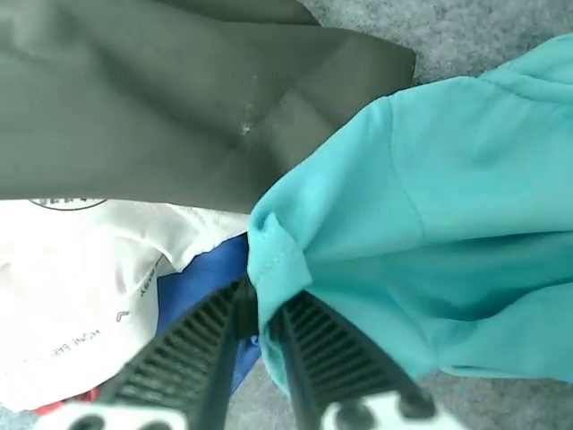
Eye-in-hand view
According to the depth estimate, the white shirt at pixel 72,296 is 15.2 cm from the camera.
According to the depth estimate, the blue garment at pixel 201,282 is 18.8 cm from the camera.
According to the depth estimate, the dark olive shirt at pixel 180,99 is 14.3 cm from the camera.
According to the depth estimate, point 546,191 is 16.2 cm from the camera.
